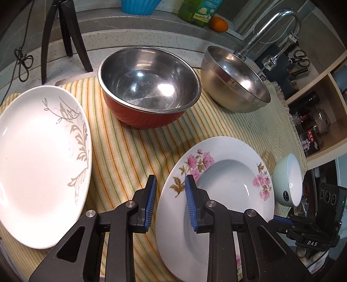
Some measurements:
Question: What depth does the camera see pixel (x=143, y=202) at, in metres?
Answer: It's about 0.080m away.

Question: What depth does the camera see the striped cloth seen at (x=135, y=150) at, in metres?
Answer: It's about 0.143m away.

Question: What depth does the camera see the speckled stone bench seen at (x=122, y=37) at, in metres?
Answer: It's about 0.225m away.

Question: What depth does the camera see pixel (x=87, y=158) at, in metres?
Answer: It's about 0.100m away.

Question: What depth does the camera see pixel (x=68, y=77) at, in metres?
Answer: It's about 0.175m away.

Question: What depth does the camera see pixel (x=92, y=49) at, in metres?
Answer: It's about 0.213m away.

